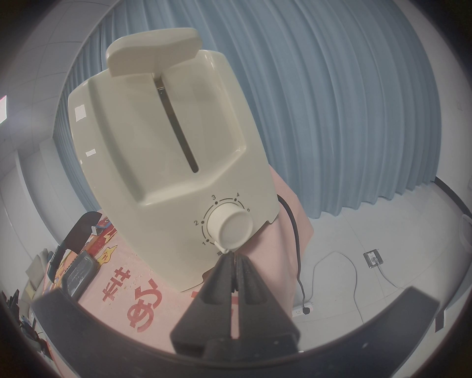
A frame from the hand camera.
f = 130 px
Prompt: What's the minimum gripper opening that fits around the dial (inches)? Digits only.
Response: 1.1

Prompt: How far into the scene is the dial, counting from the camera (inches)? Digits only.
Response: 3.0

